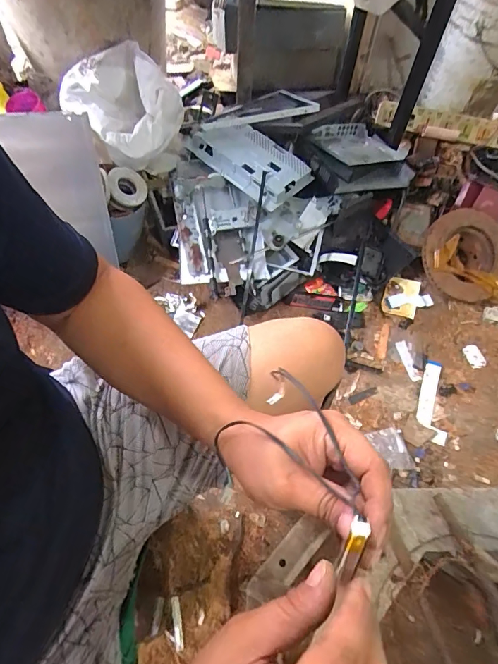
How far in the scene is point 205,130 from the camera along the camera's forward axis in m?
1.08

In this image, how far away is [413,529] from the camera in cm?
51.2

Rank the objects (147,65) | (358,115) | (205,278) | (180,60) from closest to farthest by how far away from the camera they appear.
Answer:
(205,278)
(147,65)
(358,115)
(180,60)

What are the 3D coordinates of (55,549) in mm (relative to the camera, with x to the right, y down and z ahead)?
(-155, 174, 329)

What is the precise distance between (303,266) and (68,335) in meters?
0.79

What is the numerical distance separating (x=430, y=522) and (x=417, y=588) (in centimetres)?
7.9

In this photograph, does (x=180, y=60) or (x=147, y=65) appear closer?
(x=147, y=65)

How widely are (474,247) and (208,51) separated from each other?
1.48 meters

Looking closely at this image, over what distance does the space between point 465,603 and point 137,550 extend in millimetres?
680

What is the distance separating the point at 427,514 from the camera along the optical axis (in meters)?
0.52

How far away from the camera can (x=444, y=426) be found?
957 millimetres

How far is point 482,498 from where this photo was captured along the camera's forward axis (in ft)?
1.75

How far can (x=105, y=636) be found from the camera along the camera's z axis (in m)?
0.43

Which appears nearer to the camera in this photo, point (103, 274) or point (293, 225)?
point (103, 274)

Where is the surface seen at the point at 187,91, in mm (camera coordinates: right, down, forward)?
(-237, -937, 1601)

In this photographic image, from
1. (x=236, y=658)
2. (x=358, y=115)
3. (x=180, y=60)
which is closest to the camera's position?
(x=236, y=658)

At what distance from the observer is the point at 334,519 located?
237mm

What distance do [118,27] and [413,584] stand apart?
1.37 meters

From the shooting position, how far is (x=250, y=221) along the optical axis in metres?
1.03

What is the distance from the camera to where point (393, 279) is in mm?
1100

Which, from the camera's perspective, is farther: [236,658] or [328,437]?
[328,437]

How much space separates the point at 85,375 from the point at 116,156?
79.5cm

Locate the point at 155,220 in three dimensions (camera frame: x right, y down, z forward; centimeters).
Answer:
(-25.7, -30.8, 113.3)
